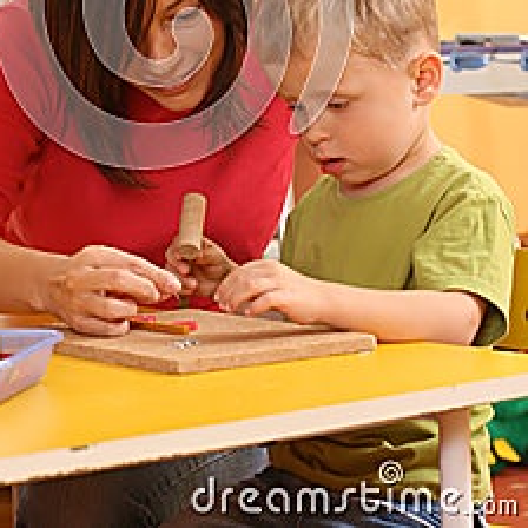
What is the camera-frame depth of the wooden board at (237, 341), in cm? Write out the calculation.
Edges: (59, 341), (376, 343)
Physical size across the view ≈ 21.6 cm
Apparent size = √((376 - 59)² + (343 - 341)²) = 317 px
Focal length ≈ 2770 px
Depth = focal length · physical size / apparent size = 2770 · 21.6 / 317 = 188.7 cm
